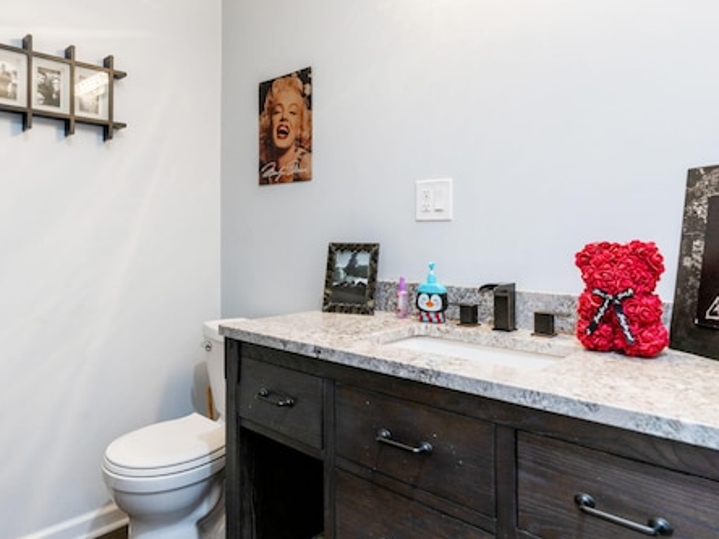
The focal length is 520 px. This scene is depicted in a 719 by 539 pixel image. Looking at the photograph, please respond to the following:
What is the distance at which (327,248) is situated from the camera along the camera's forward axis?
1955mm

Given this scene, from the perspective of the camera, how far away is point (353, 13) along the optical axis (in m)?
1.81

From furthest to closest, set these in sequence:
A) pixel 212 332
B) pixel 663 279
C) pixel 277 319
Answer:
pixel 212 332 → pixel 277 319 → pixel 663 279

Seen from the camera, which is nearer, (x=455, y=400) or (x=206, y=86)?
(x=455, y=400)

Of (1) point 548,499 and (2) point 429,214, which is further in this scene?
(2) point 429,214

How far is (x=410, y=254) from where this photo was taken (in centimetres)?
174

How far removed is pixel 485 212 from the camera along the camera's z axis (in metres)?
1.57

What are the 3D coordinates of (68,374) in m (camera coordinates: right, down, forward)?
(-1.09, 0.39, 1.86)

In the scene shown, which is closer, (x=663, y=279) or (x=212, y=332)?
(x=663, y=279)

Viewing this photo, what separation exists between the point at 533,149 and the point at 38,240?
5.45 feet

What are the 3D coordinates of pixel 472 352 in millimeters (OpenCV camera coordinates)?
(289, 214, 1417)

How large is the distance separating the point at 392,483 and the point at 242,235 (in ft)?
4.72

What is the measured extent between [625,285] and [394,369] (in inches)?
20.4

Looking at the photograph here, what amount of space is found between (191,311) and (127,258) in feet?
1.28

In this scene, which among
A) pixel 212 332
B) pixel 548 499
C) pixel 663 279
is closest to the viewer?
pixel 548 499

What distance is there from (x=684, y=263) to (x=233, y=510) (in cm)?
129

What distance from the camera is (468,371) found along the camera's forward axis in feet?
3.24

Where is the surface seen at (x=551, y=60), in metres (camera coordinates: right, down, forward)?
(0.51, -0.56, 1.43)

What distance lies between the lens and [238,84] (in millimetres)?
2230

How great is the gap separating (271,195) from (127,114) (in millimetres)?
662

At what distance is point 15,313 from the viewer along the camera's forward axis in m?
1.70

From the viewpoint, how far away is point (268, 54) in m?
2.11

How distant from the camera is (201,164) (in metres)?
2.25
